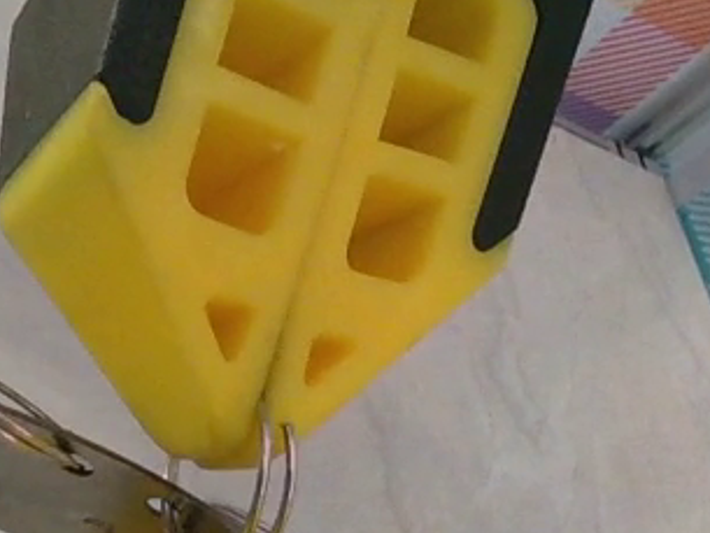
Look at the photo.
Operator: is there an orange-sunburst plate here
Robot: nope
